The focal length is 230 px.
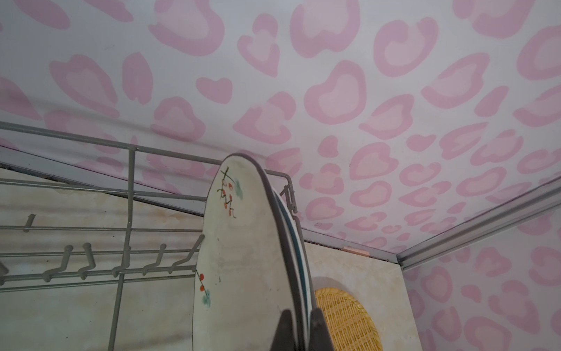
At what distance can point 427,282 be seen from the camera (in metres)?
0.510

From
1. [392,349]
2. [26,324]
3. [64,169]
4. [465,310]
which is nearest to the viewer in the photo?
[26,324]

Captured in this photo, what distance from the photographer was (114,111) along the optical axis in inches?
11.38

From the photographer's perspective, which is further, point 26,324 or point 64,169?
point 64,169

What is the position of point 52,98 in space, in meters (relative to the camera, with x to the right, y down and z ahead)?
(-0.245, -0.076, 0.280)

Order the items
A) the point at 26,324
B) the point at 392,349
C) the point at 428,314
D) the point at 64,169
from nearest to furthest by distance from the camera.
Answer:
the point at 26,324, the point at 64,169, the point at 392,349, the point at 428,314

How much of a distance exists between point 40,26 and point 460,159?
0.492m

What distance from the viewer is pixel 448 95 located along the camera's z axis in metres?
0.260

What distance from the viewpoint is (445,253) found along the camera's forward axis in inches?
19.16

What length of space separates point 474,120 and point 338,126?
171 millimetres

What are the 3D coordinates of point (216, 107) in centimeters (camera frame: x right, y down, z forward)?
(-7.2, -7.3, 28.2)

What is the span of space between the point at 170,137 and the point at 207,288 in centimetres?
18.8

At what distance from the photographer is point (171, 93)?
27.2cm

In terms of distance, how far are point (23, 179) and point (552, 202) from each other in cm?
74.3

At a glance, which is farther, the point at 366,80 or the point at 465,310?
the point at 465,310

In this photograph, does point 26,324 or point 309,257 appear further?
point 309,257

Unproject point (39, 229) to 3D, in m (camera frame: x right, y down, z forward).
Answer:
(-0.263, 0.057, 0.277)

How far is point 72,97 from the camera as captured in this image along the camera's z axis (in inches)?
10.99

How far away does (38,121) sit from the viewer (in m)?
0.302

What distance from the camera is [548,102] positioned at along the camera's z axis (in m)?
0.257

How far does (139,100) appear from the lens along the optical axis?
278mm

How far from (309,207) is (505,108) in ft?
0.981
